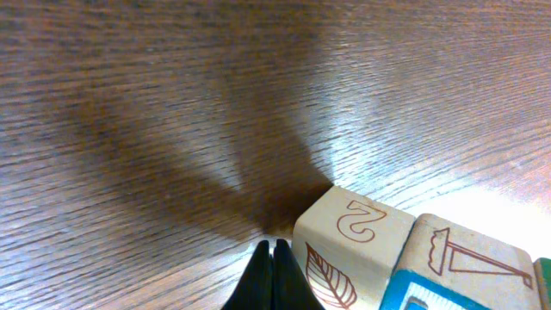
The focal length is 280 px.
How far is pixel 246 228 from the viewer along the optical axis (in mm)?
97

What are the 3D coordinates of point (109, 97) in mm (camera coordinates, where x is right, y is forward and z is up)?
(-37, 61, 13)

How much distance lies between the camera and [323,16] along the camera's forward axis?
0.259 ft

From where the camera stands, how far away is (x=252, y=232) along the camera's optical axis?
0.099m

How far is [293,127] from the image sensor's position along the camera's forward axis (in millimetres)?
90

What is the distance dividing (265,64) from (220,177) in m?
0.035

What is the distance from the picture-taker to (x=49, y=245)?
67mm

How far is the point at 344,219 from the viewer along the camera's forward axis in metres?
0.096

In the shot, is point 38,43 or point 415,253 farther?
point 415,253

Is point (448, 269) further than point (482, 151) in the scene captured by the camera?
No

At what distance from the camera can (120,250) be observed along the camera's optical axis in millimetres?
77

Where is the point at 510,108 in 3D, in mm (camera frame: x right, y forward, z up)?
(139, 164, 28)

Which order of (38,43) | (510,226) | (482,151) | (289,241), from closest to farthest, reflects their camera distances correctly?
(38,43), (289,241), (482,151), (510,226)

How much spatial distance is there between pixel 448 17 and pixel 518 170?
18.0 centimetres

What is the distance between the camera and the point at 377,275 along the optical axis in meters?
0.080

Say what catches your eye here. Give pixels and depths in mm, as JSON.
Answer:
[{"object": "leaf", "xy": [344, 251], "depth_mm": 85}]

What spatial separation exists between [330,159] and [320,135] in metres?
0.012

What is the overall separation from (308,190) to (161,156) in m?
0.055
